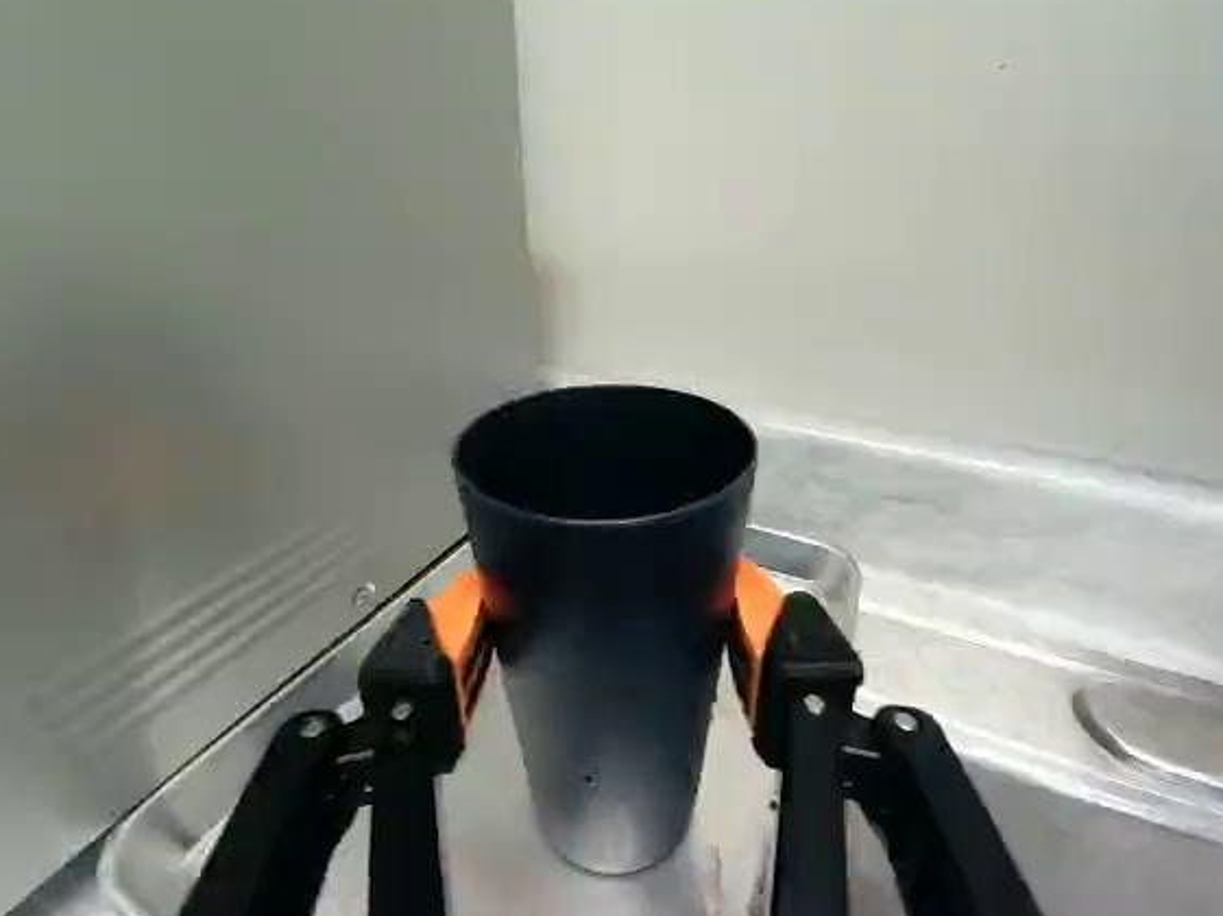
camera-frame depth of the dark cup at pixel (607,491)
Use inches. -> about 7.5 in
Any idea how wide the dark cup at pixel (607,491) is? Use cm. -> about 6.7 cm
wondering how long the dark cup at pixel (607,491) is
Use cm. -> about 16.0 cm
